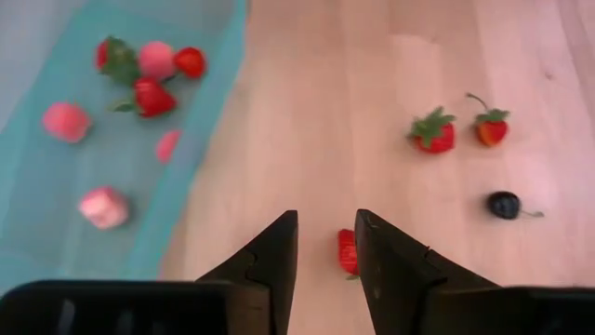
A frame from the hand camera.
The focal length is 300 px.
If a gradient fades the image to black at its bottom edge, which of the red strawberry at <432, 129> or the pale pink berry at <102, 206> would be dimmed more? The pale pink berry.
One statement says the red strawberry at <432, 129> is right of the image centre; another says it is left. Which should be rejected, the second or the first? The second.
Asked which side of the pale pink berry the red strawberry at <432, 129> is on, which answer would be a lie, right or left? Left.
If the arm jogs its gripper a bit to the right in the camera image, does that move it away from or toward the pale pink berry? Away from.
